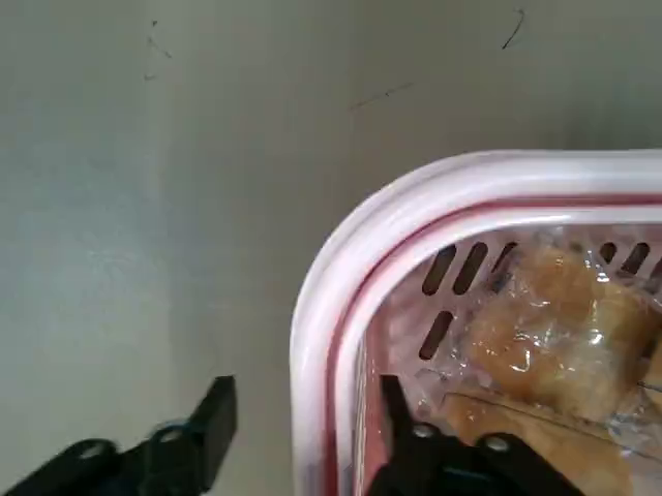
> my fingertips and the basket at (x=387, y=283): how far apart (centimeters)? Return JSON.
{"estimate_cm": 8.2}
